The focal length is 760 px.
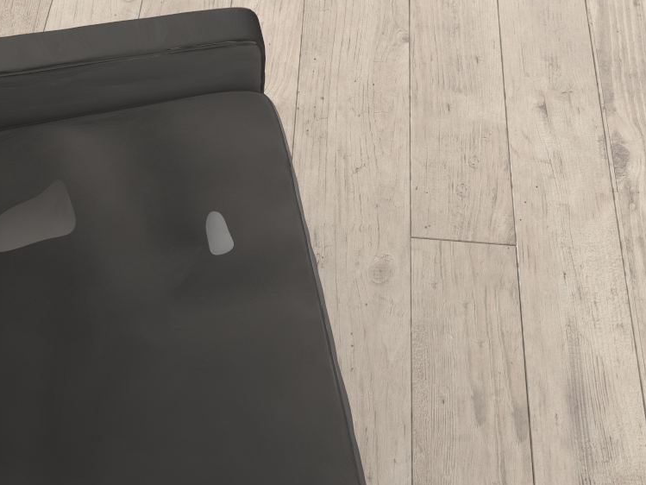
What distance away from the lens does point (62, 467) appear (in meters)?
0.89

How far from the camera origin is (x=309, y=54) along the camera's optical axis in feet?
5.76

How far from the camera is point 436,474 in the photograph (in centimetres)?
142

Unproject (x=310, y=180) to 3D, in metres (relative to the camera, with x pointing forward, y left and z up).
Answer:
(1.63, 0.03, 0.13)

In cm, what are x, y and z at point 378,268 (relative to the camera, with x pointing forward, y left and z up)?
(156, -11, -5)

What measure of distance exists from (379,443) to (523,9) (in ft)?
3.58

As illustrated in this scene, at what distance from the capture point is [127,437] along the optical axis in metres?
0.90

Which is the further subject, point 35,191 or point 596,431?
point 596,431

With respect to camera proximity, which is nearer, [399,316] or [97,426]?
[97,426]

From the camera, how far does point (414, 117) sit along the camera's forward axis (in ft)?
5.60

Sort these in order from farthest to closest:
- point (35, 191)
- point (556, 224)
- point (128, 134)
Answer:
point (556, 224), point (128, 134), point (35, 191)

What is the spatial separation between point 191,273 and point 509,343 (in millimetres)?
777

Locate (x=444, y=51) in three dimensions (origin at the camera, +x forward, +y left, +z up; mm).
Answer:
(1785, -287, 451)

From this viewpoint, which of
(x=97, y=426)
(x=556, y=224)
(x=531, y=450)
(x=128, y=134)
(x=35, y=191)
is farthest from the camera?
(x=556, y=224)

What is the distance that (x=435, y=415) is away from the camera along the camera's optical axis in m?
1.46

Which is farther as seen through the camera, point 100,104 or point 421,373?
point 421,373

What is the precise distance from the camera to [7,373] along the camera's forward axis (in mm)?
922

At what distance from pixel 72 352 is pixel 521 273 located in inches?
37.9

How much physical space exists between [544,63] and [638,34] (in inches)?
10.1

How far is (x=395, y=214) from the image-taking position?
1613 mm

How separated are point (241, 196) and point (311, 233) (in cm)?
57

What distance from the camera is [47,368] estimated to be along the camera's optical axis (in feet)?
3.04

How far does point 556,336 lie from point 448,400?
0.26 meters
